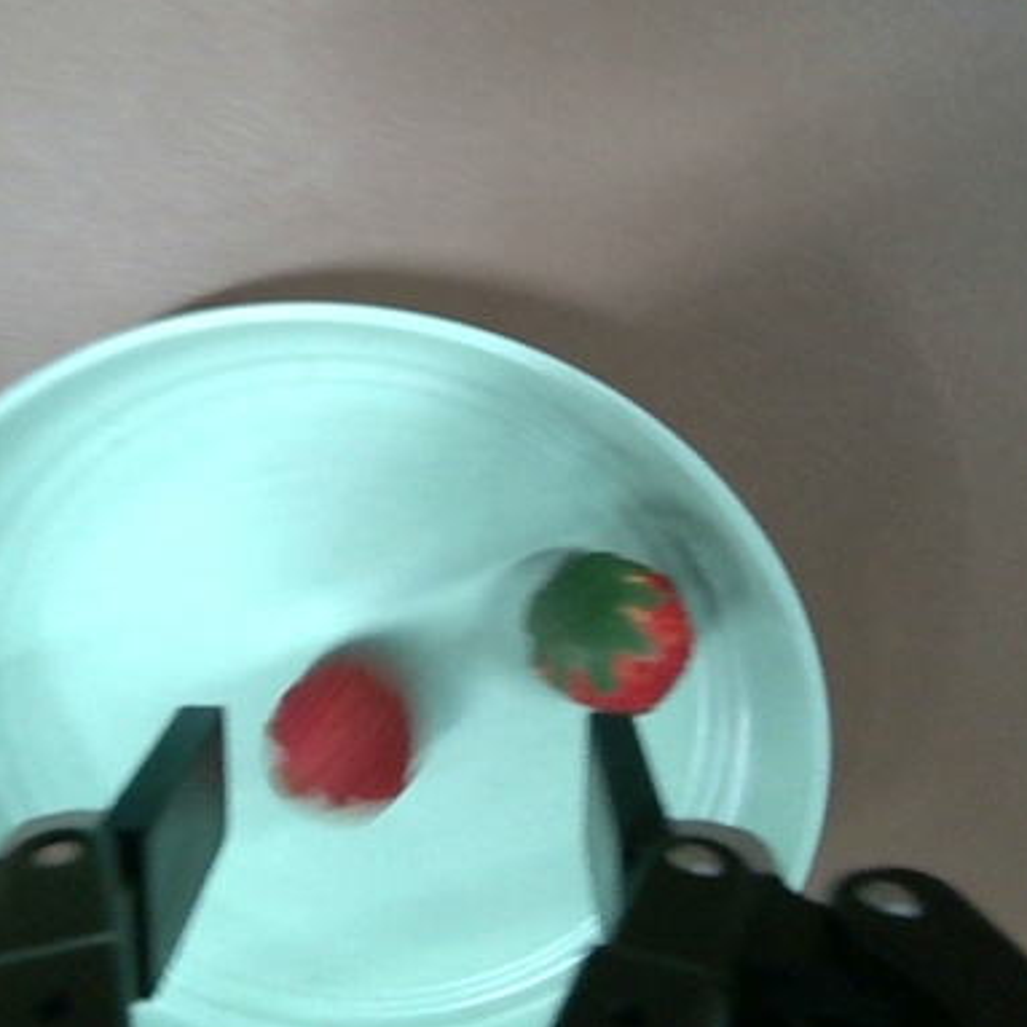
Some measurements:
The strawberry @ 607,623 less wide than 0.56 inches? no
